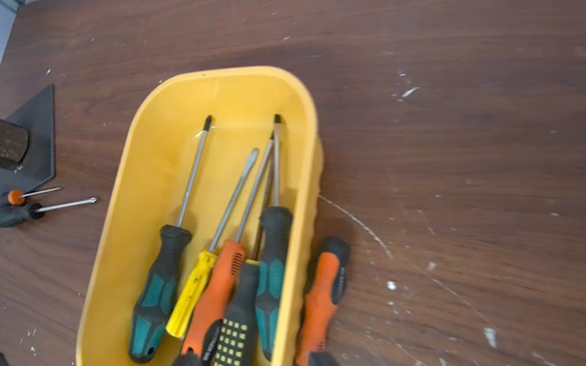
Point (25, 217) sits 0.366 m from the camera.
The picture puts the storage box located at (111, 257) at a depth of 0.251 m.
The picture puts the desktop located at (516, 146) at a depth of 0.243 m.
